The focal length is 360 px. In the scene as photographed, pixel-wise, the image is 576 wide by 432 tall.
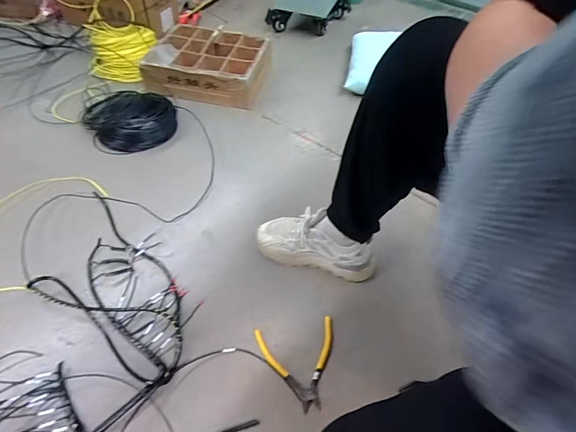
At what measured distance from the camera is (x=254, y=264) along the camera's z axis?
2.503 feet

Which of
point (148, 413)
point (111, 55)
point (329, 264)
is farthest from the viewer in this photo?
point (111, 55)

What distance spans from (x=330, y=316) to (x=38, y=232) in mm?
583

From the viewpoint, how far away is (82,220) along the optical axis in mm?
740

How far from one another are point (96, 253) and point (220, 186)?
1.000 feet

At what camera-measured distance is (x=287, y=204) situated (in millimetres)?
882

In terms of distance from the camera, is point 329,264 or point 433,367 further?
point 329,264

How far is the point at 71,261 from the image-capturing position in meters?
0.71

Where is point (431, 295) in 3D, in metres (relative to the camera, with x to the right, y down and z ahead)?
(0.257, 0.143, 0.648)

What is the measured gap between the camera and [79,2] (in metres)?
1.29

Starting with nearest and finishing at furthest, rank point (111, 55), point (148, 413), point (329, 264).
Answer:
point (148, 413)
point (329, 264)
point (111, 55)

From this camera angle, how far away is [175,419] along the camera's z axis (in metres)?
0.56

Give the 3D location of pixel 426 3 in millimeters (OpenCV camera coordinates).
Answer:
(650, -996, 1691)

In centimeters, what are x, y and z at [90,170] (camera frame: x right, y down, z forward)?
(-49.3, -11.2, 89.9)

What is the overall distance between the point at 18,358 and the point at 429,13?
1.95m

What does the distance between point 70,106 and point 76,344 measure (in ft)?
2.33

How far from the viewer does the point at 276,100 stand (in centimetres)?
106.5

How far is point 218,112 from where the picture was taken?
1041 millimetres

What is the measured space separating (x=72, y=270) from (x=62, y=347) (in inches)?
5.80

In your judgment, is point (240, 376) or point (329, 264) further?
point (329, 264)

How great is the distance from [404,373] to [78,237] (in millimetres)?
671

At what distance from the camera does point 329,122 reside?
3.485ft

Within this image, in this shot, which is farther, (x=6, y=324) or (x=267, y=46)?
(x=267, y=46)
